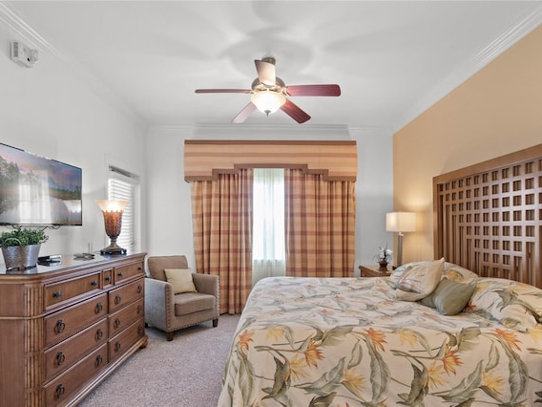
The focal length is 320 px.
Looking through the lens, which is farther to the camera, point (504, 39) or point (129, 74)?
point (129, 74)

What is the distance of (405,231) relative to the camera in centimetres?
403

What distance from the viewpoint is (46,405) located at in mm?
1939

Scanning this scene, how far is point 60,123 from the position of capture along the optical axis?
2.91 m

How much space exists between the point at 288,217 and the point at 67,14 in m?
3.49

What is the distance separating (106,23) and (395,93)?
304 centimetres

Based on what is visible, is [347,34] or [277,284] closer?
[347,34]

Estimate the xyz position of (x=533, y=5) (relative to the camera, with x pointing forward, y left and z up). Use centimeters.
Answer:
(221, -183, 138)

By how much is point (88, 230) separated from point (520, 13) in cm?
419

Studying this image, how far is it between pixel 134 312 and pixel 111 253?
0.66 meters

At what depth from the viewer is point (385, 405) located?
5.55ft

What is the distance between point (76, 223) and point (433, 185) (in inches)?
147

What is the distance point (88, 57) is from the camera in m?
2.96

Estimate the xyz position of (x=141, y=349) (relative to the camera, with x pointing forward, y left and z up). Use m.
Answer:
(3.39, 1.37, -1.54)

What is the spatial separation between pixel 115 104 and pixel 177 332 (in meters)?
2.87

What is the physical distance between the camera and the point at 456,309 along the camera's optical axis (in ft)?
7.27

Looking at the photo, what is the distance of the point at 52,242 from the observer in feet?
8.97

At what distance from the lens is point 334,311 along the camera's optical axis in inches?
88.5

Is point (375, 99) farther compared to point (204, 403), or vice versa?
point (375, 99)

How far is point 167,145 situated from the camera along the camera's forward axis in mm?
4994

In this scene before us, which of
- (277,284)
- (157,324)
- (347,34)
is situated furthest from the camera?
(157,324)

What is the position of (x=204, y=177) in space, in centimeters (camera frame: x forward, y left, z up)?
(485, 101, 40)

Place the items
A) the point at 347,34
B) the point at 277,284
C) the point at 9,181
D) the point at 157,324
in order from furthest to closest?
the point at 157,324 > the point at 277,284 > the point at 347,34 > the point at 9,181
